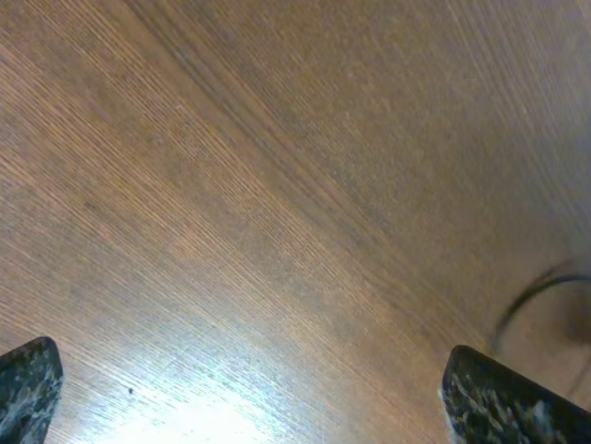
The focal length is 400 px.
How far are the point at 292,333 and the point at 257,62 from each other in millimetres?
196

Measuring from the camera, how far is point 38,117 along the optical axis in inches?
8.06

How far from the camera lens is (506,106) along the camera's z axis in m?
0.34

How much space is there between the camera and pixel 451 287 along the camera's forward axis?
1.197 feet

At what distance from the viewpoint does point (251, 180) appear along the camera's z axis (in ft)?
0.87

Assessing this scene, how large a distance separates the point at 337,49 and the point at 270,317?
19.2cm

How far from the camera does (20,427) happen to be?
7.5 centimetres

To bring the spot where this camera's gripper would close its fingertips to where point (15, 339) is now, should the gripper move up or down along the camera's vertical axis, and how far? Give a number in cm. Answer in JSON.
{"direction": "down", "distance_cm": 3.8}

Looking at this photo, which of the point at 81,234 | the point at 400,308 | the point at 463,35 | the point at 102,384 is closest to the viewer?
the point at 81,234

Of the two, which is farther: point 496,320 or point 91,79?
point 496,320

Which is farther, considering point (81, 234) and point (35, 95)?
point (81, 234)

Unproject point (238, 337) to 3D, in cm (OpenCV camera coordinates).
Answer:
(-4.2, 8.5, 29.1)

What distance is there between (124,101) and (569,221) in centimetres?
41.1

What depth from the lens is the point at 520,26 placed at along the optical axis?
1.052 feet

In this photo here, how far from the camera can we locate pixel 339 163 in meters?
0.29

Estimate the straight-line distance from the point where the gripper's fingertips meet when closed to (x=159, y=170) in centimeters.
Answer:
17.4

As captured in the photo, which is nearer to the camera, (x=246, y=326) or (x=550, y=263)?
(x=246, y=326)

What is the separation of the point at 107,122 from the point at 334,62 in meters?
0.15

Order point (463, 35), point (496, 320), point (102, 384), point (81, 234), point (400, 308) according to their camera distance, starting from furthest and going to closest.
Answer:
point (496, 320)
point (400, 308)
point (463, 35)
point (102, 384)
point (81, 234)

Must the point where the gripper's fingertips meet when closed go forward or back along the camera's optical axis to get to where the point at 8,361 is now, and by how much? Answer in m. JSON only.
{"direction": "back", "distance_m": 0.022}

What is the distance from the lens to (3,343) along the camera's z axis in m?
0.23

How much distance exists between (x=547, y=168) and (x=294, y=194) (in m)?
0.24

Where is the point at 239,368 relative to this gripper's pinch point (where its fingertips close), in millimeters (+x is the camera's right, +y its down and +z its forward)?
(-33, 76, 203)

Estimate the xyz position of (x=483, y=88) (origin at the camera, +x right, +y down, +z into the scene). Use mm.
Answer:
(145, -104, 322)

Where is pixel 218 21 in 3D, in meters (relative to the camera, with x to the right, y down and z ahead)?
(-0.045, -0.117, 0.231)

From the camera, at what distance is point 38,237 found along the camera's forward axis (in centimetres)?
22.0

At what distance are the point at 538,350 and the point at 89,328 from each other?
44.1cm
